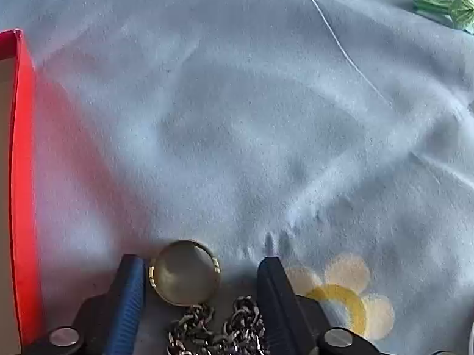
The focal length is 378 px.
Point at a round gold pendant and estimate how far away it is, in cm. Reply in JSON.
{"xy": [184, 271], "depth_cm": 12.0}
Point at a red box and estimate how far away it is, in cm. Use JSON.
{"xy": [24, 161], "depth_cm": 12.2}
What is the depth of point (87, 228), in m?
0.125
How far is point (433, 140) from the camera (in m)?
0.145
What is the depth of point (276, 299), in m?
0.094
